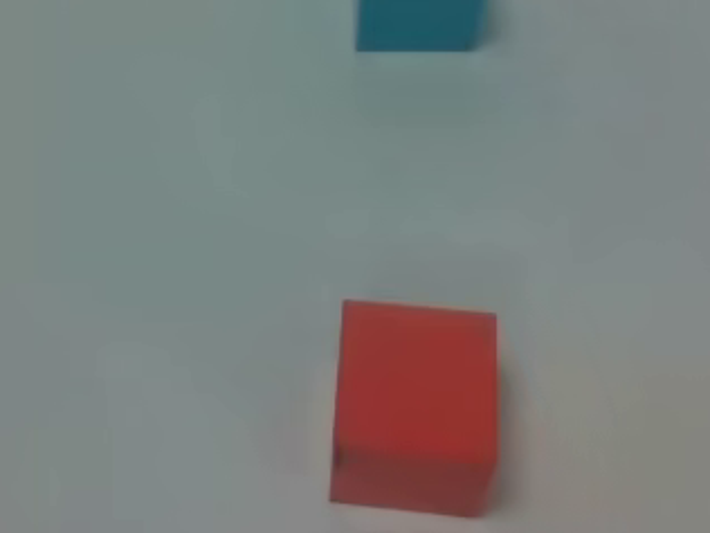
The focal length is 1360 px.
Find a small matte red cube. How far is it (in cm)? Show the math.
Location: (416, 412)
Opposite edges: (410, 510), (426, 308)
Span in pixels = √((426 - 410)² + (510 - 308)²) = 203 px
Actual span ≈ 5.1 cm
Depth = focal length × actual span / span in pixels = 1360 × 5.1 / 203 = 34.2 cm
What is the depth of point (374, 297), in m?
0.39
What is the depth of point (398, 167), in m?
0.42
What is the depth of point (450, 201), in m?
0.41
